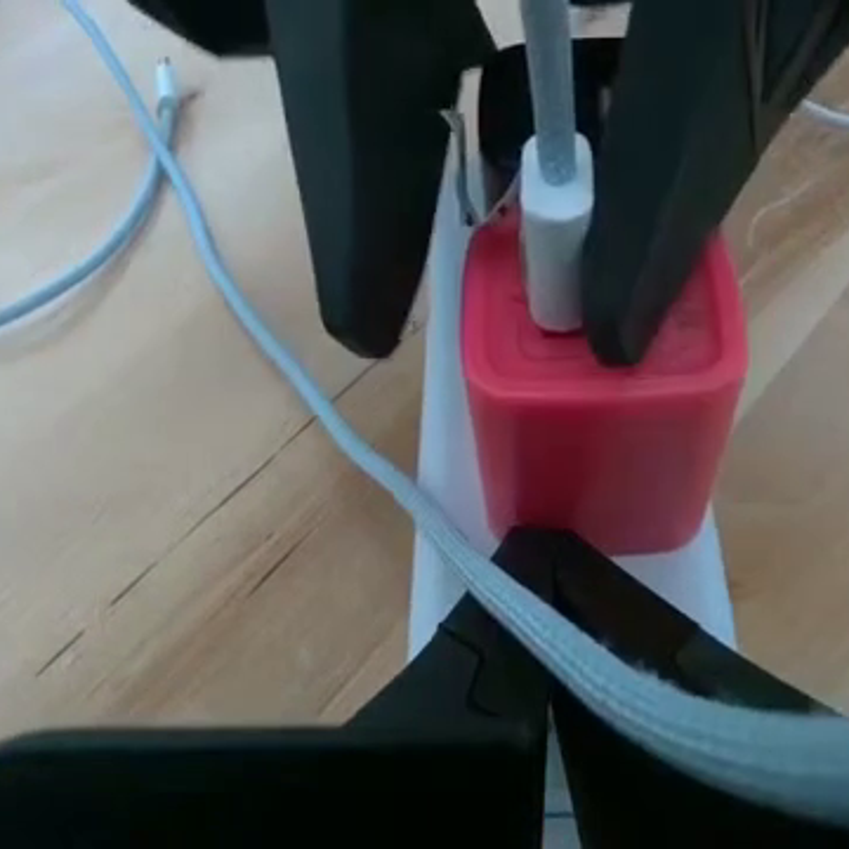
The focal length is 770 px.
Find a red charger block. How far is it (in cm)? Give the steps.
Position in the image: (597, 437)
Endpoints: (464, 376), (737, 401)
Apparent span = sqrt((737 - 464)**2 + (401 - 376)**2) = 274 px
Real span ~ 3.2 cm
Distance = focal length * real span / apparent span = 770 * 3.2 / 274 = 9.0 cm
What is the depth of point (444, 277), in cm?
18.8
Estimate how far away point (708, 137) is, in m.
0.08
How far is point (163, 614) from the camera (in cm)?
15.8
